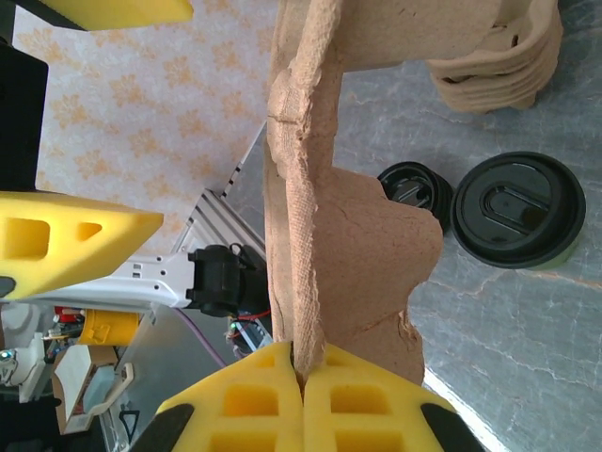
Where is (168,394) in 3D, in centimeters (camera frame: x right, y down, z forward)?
(-26.0, 32.7, 69.8)

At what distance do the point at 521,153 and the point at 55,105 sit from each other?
2.110ft

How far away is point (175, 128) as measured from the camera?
2.279ft

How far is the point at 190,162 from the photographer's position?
74.4 centimetres

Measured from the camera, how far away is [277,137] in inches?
3.18

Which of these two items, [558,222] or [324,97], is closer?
[324,97]

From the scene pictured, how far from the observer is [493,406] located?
0.34 metres

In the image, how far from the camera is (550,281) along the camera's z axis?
33.5 cm

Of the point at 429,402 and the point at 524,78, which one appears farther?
the point at 524,78

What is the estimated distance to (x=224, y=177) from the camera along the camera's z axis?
0.81 metres

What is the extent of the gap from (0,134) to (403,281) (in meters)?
0.15

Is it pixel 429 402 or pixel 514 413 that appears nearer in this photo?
pixel 429 402

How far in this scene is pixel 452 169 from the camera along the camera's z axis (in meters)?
0.43

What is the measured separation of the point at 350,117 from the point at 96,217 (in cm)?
50.3

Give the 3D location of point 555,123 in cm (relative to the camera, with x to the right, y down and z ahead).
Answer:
(25.2, -10.0, 36.6)

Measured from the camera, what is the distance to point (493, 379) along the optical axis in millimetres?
346

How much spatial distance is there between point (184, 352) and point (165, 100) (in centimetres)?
46.9
